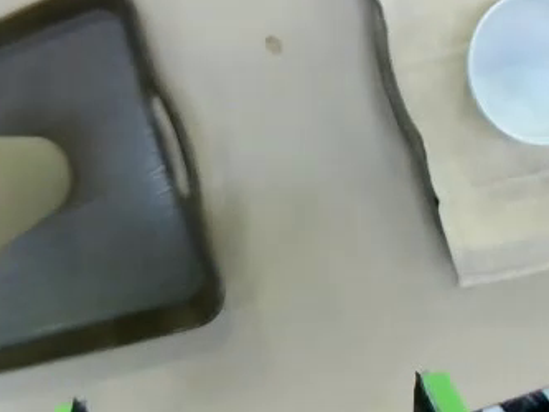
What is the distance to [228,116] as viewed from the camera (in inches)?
18.39

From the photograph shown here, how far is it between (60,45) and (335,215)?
0.872 feet

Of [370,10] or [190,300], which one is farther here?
[190,300]

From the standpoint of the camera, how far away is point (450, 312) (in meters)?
0.488

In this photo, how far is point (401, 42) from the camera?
16.81 inches

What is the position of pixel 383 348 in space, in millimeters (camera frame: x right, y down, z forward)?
(92, 123, 497)

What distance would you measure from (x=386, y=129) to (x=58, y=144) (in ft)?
0.881

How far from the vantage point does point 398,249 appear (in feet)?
1.577

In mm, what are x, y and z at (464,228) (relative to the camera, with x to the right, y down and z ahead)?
(146, 18, 446)

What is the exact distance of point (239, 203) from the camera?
0.480 metres

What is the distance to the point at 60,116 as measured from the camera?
18.50 inches

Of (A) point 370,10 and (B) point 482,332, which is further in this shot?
(B) point 482,332

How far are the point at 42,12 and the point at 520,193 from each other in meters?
0.408

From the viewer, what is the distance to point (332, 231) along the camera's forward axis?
1.577 ft

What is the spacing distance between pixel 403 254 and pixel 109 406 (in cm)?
30.0

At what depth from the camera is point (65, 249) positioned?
0.491 meters

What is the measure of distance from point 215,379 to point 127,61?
28.0 cm

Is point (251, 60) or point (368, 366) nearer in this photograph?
point (251, 60)

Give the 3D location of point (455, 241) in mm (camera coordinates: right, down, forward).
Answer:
(139, 28, 446)

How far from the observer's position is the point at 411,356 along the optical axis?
1.632ft

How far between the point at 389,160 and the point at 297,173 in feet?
0.244
